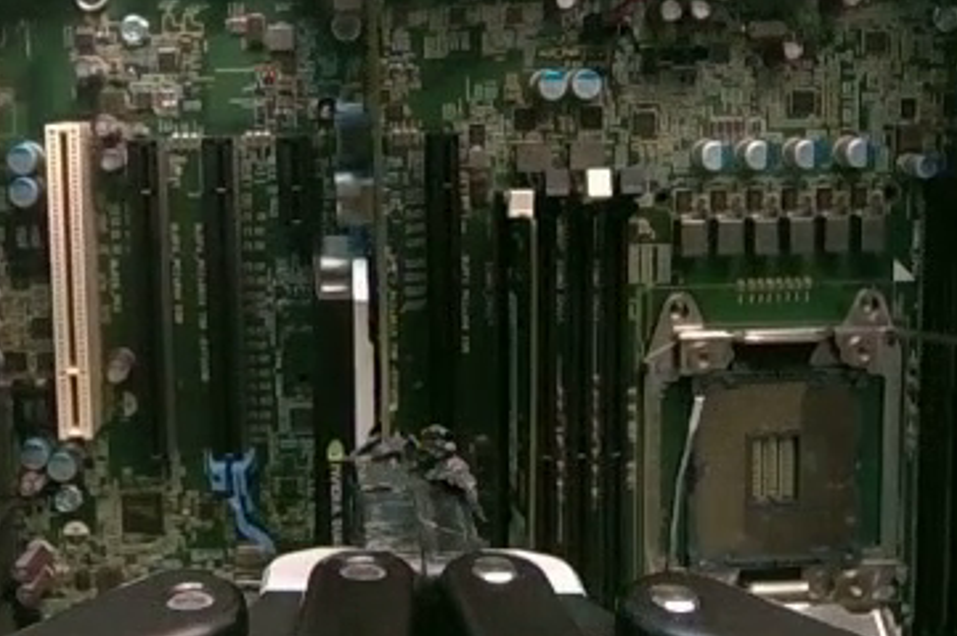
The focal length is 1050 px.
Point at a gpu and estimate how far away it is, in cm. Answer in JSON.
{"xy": [351, 343], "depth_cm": 22.4}
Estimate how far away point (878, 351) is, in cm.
29.7
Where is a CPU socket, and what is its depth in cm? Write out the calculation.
Location: (780, 449)
Edge pixels: (642, 432), (899, 429)
Apparent size = sqrt((899 - 642)^2 + (432 - 429)^2) = 257 px
Real size ≈ 7.6 cm
Depth = focal length * real size / apparent size = 1050 * 7.6 / 257 = 31.1 cm
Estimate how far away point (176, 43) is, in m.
0.288
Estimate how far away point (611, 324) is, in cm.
29.4
